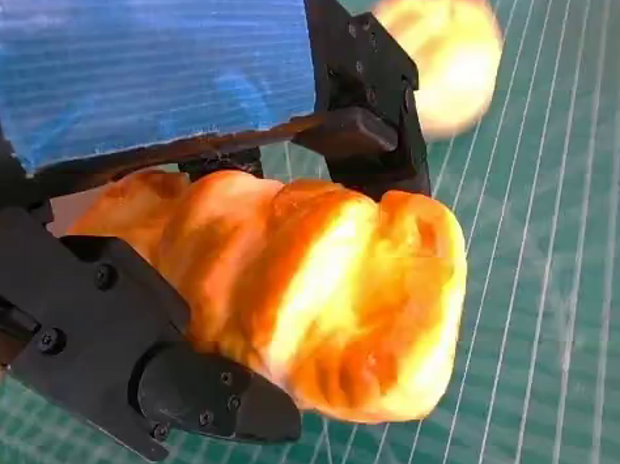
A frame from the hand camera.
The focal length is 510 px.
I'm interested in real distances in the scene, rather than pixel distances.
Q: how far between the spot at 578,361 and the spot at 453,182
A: 8 cm
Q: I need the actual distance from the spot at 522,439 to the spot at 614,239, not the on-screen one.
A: 8 cm
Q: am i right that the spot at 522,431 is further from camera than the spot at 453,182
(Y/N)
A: N
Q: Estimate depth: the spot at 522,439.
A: 15 cm
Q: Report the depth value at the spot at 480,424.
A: 16 cm
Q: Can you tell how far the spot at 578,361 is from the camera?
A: 16 cm
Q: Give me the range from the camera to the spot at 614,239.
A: 18 cm
